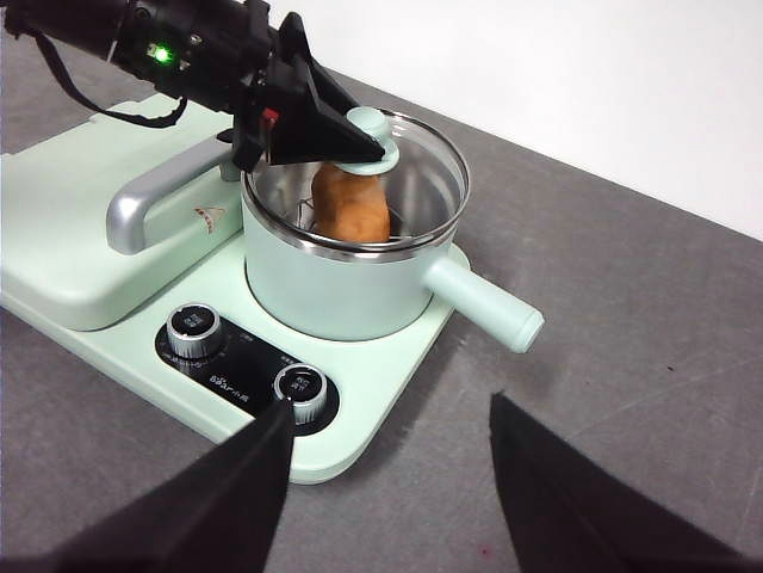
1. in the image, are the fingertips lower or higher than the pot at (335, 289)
Lower.
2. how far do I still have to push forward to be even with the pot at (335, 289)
225 mm.
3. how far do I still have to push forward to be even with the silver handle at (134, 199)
246 mm.
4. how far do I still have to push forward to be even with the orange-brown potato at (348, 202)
262 mm.
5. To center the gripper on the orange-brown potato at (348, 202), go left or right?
Left.
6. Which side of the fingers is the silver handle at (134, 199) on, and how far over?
Left: 168 mm.
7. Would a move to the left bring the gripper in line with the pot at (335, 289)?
Yep.
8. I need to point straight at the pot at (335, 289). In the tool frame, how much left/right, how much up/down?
Left: 37 mm, down: 59 mm.
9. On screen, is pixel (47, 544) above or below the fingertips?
Below.
